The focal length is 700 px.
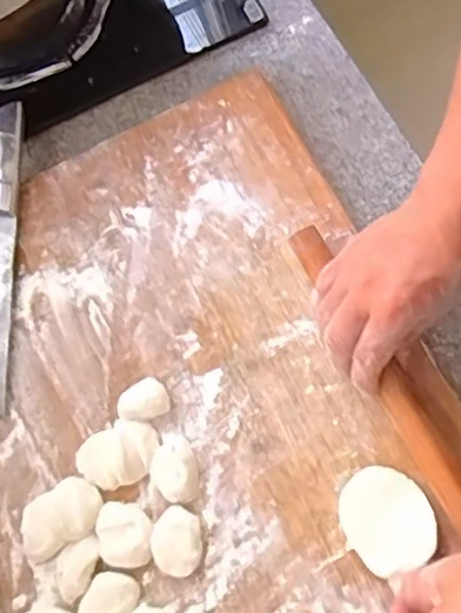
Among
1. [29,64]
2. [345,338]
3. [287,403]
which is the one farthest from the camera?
[29,64]

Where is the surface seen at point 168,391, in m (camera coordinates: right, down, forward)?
(-0.046, 0.060, 0.571)

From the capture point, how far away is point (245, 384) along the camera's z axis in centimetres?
56.6

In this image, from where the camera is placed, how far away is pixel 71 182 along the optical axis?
25.43 inches

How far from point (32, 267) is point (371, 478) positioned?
32.8cm

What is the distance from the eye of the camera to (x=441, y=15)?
177.9 cm

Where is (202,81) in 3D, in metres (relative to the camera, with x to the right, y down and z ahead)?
(-0.028, -0.226, 0.670)

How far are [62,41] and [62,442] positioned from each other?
1.308 feet

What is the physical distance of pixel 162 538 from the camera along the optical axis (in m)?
0.538

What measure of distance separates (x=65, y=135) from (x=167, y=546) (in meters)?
0.382

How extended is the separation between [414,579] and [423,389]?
127 millimetres

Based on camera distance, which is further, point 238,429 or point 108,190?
point 108,190

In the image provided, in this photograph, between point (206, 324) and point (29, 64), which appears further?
point (29, 64)

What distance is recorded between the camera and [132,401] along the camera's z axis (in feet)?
1.862

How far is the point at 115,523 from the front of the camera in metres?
0.548

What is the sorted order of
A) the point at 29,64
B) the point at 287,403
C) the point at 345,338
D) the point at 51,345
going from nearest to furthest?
1. the point at 345,338
2. the point at 287,403
3. the point at 51,345
4. the point at 29,64

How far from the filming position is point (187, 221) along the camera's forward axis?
61.0 cm

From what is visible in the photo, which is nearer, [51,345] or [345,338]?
[345,338]

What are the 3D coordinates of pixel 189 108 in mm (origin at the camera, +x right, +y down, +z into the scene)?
(-39, -187, 636)

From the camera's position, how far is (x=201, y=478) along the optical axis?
554mm

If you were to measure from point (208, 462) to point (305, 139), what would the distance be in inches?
11.30

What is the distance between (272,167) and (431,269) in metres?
0.192

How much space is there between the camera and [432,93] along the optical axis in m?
1.854
